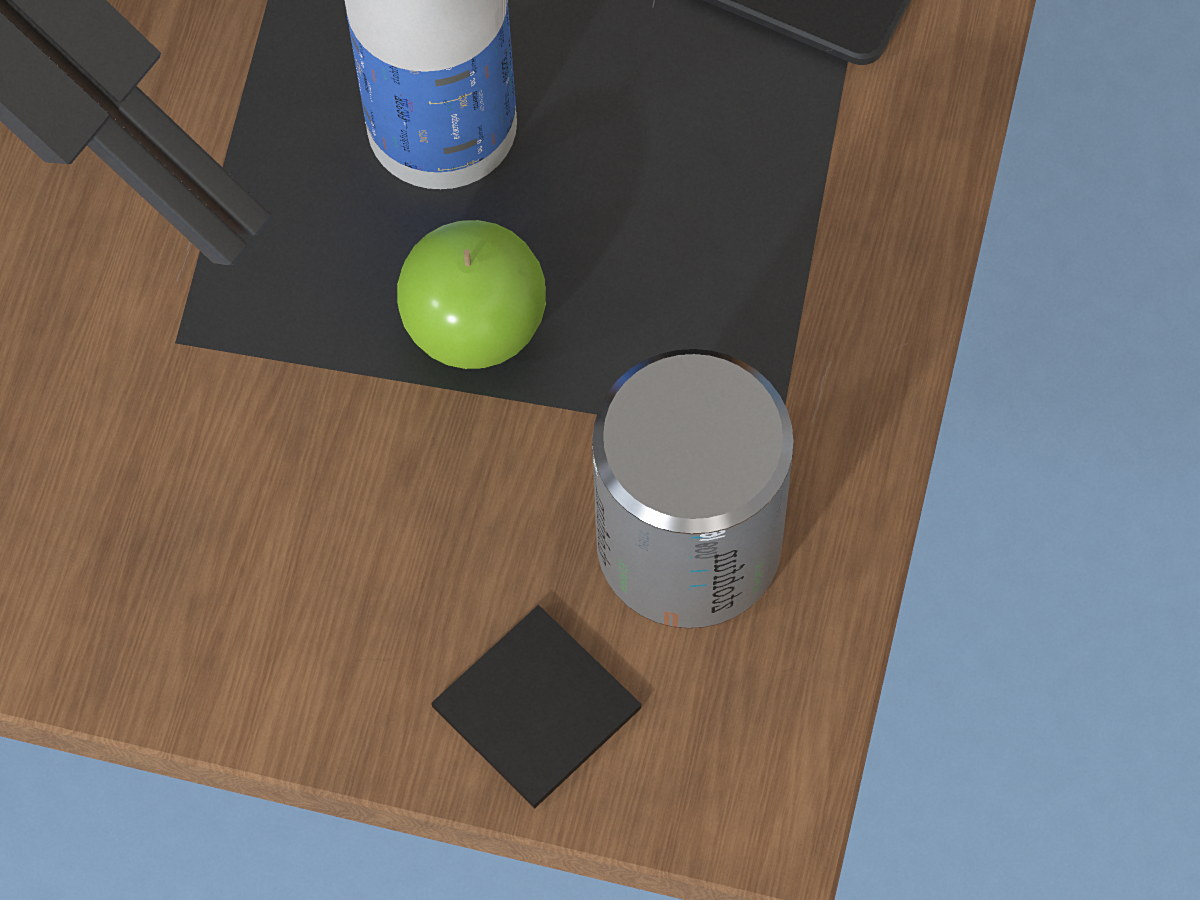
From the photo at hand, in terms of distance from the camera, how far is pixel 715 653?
3.950 feet

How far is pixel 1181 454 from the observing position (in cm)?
188.9

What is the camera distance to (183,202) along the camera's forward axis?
877mm

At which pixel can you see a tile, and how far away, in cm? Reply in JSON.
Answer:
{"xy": [536, 706], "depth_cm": 119.1}

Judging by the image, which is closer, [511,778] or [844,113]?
[511,778]

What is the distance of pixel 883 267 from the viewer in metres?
1.270

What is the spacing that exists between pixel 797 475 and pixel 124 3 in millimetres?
363

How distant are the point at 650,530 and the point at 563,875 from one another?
0.708 metres

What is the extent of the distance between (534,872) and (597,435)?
2.342ft

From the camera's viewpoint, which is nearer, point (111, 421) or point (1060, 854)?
point (111, 421)

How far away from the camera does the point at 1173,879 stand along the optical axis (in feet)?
5.852

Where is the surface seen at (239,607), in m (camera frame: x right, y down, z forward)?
(-0.143, 0.063, 1.214)

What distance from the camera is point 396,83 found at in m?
1.210

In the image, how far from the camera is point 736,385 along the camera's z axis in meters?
1.129

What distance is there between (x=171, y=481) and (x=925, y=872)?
2.299 feet

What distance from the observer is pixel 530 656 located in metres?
1.199

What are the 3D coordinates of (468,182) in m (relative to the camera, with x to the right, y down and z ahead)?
(-0.055, -0.113, 1.286)

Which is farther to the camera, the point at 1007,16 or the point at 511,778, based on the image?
the point at 1007,16
